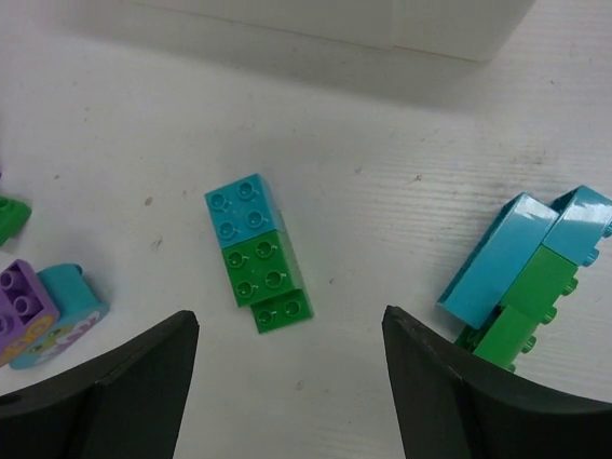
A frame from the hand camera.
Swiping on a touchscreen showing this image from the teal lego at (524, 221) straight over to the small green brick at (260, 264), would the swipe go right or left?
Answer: left
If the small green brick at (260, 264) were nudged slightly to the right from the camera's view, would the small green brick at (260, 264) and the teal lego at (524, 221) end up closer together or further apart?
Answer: closer together
